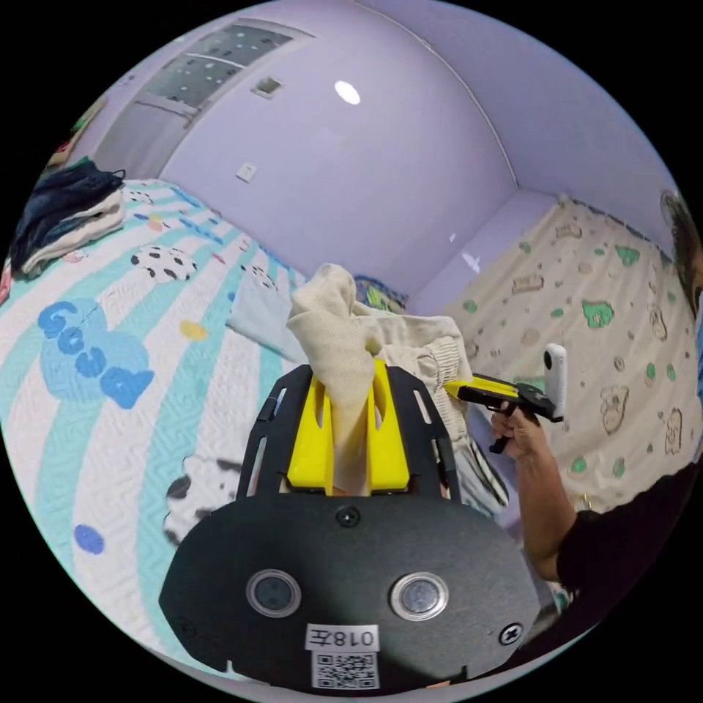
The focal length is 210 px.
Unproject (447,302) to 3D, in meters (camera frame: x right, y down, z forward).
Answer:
(0.751, -0.440, 1.513)

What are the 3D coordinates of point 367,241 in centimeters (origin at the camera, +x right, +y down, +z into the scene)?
(10.1, -84.1, 135.6)

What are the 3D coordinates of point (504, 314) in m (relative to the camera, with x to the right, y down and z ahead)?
(0.958, -0.270, 1.082)

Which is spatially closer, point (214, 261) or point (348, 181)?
point (214, 261)

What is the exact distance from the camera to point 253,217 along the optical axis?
1.010 m

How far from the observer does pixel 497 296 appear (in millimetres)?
1153

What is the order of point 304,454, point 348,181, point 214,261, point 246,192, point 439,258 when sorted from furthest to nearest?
point 439,258
point 348,181
point 246,192
point 214,261
point 304,454

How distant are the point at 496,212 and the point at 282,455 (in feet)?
8.034

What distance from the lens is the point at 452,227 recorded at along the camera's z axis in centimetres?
145.1

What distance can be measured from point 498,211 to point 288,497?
2.474 meters

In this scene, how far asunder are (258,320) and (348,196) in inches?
46.05

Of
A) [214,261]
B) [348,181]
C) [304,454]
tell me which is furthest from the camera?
[348,181]

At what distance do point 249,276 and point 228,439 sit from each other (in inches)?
24.84

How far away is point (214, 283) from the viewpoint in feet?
1.571

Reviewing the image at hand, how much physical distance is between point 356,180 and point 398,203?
1.174 feet

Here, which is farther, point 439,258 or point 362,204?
point 439,258

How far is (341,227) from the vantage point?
4.061 feet

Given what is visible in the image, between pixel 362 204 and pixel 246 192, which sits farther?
pixel 362 204

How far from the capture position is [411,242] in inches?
57.26

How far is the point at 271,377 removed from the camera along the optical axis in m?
0.427

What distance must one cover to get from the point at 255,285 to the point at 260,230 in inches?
28.57

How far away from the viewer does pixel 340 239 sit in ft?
4.229

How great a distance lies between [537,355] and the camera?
33.65 inches
